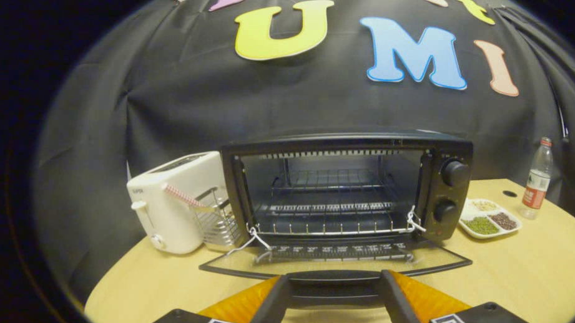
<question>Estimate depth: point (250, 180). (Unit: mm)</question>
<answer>Approximately 317 mm.</answer>
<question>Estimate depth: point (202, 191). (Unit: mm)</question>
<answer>Approximately 387 mm.</answer>
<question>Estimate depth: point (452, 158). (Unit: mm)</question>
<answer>Approximately 195 mm.</answer>
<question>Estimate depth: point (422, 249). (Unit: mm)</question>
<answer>Approximately 240 mm.</answer>
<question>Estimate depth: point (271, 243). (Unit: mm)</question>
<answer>Approximately 317 mm.</answer>
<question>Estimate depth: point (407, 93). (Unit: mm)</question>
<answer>Approximately 485 mm.</answer>
